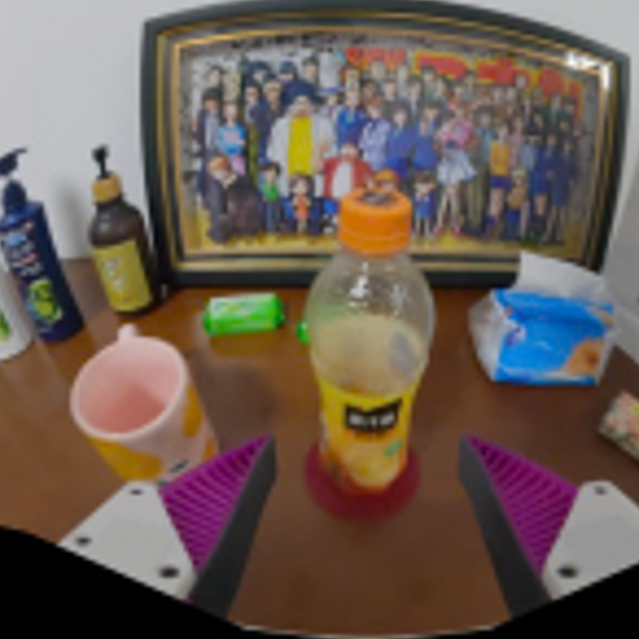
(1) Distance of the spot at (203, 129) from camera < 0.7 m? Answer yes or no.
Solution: Yes.
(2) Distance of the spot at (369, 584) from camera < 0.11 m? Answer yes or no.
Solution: No.
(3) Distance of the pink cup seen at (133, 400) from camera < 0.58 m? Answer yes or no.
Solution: Yes.
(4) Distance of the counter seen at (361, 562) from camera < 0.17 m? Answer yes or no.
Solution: No.
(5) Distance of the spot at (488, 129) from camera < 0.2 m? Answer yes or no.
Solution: No.
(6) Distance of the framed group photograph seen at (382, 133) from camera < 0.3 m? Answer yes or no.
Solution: No.
